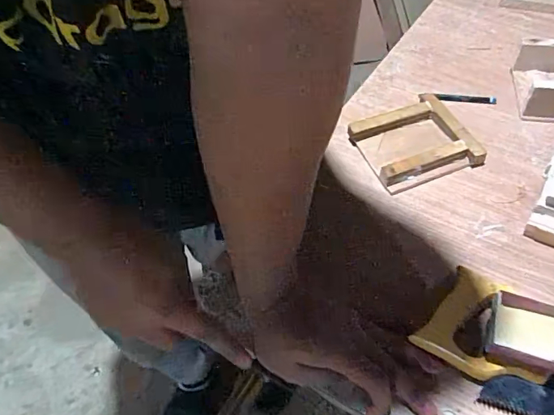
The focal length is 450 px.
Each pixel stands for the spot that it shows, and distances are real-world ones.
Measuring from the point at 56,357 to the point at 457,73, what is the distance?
1.14 metres

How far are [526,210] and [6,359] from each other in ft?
4.16

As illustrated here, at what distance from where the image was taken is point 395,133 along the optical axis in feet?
1.84

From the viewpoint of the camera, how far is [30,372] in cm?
119.3

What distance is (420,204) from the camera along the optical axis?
0.50 metres

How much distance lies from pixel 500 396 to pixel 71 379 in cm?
109.7

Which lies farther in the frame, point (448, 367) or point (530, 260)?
point (530, 260)

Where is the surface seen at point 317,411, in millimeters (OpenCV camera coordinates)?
(98, 472, 1024)

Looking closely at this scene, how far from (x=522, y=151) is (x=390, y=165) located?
0.580 feet

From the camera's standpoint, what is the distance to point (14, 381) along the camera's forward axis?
3.898 feet

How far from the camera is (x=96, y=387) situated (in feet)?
3.81

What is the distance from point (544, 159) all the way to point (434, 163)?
0.14m

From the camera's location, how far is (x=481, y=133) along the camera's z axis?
1.807ft

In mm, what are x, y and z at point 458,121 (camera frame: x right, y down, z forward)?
(228, -107, 549)

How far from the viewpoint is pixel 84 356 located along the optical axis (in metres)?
1.21

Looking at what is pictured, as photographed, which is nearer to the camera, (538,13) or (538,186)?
(538,186)

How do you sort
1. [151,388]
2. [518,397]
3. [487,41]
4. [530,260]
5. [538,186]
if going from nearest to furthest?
[518,397] → [530,260] → [538,186] → [487,41] → [151,388]

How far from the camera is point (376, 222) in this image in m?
0.48

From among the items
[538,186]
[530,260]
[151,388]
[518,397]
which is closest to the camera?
[518,397]

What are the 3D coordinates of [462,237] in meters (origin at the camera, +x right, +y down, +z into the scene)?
(0.199, 0.032, 0.461)

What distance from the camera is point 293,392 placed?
1.05 metres

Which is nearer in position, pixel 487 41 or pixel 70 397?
pixel 487 41
